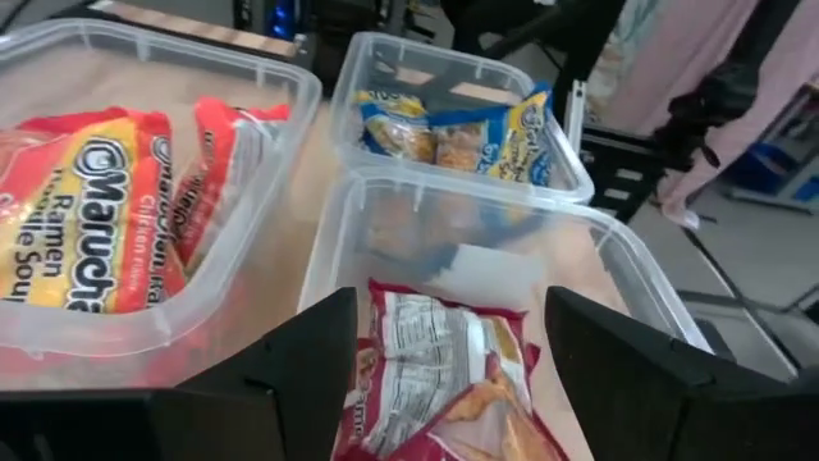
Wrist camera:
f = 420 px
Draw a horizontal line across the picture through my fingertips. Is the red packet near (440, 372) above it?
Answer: no
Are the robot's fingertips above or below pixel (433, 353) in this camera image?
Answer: above
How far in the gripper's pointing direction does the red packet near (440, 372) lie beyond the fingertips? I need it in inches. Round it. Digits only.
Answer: 4
